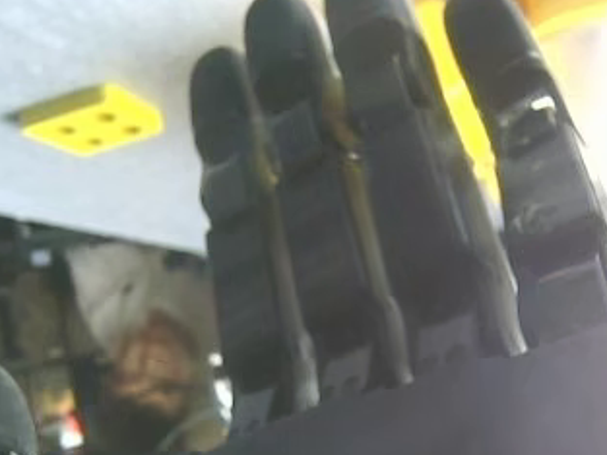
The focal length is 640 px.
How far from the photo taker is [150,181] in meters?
0.38

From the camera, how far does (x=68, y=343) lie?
1231mm

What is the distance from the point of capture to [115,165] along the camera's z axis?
342 millimetres

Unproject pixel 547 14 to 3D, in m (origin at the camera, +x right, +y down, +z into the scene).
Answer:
(0.087, -0.076, 0.233)

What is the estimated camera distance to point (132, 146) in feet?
1.06

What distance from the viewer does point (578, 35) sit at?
227 millimetres

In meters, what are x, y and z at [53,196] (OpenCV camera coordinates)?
(-0.138, -0.016, 0.365)

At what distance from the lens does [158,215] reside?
447 millimetres

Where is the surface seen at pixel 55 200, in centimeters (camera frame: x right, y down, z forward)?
(-13.9, -1.4, 36.9)

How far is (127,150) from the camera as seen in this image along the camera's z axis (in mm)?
324

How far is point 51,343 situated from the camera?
4.052 ft

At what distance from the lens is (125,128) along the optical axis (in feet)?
0.94
